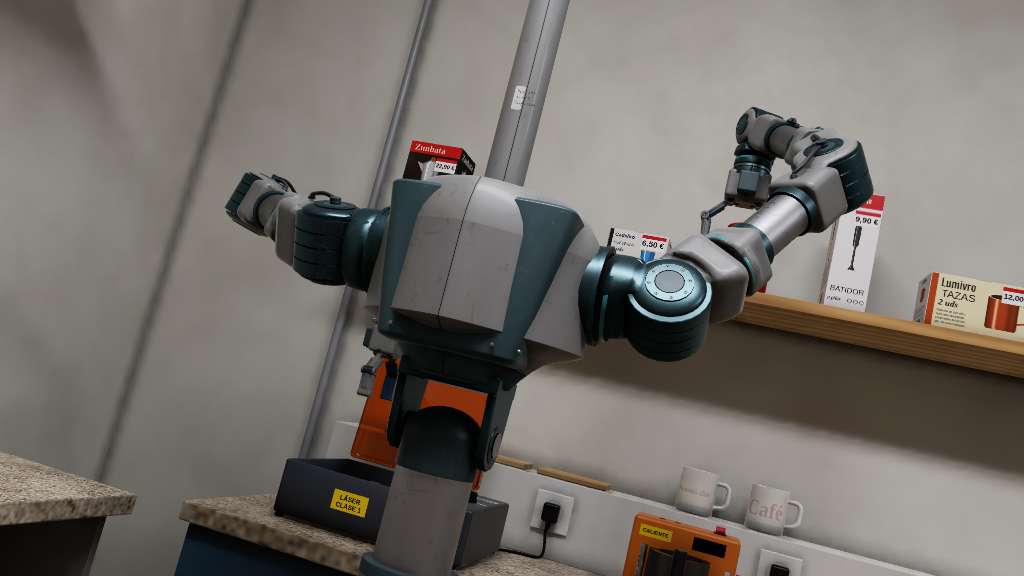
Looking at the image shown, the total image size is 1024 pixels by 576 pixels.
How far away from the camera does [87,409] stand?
2178 mm

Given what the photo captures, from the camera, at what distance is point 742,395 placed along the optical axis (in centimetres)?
192.1

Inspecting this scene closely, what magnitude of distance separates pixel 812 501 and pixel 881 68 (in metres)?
1.035

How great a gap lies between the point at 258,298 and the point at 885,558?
5.447 ft

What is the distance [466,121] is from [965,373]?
134.3cm

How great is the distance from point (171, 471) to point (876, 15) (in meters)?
2.142

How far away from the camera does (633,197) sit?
2.076 m

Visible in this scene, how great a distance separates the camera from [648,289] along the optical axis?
0.977m

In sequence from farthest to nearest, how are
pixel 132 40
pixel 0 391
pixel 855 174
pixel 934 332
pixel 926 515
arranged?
pixel 132 40 > pixel 0 391 > pixel 926 515 > pixel 934 332 > pixel 855 174

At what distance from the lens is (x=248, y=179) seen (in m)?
1.391

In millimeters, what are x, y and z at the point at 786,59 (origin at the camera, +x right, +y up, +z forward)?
(678, 564, 2055)

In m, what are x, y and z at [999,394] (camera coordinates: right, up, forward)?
(1.053, -0.230, 1.798)

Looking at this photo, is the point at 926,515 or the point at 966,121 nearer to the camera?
the point at 926,515

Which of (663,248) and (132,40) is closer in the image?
(663,248)

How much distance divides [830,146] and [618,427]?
3.293 feet

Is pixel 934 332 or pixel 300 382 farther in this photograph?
pixel 300 382

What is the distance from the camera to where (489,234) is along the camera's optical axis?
94.6 cm

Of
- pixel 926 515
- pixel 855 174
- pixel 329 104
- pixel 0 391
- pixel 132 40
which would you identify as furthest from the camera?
pixel 329 104

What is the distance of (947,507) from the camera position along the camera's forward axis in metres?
1.778

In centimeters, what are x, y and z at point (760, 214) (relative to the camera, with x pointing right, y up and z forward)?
(32.2, 9.5, 108.0)

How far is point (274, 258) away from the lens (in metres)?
2.278

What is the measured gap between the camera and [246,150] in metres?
2.368

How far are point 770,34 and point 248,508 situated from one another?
1630 mm
